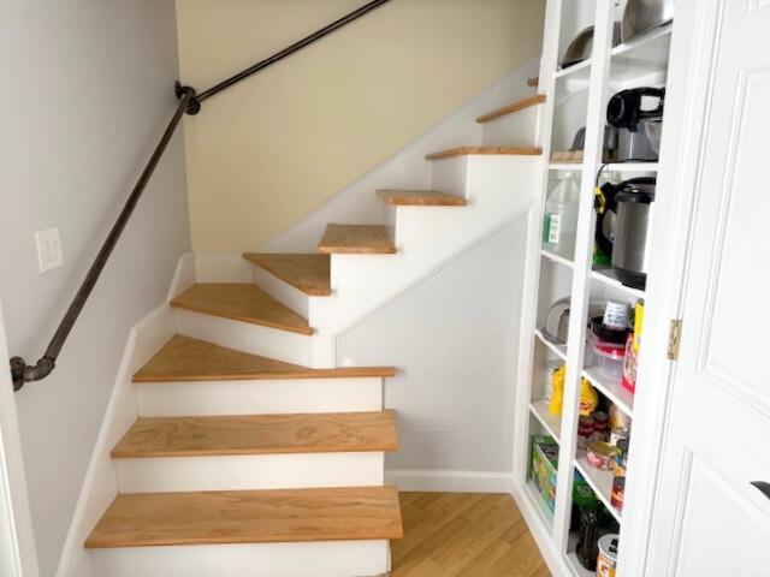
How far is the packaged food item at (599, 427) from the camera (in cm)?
177.9
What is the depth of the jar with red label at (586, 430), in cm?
177.1
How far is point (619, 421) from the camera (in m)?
1.718
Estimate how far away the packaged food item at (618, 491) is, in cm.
147.2
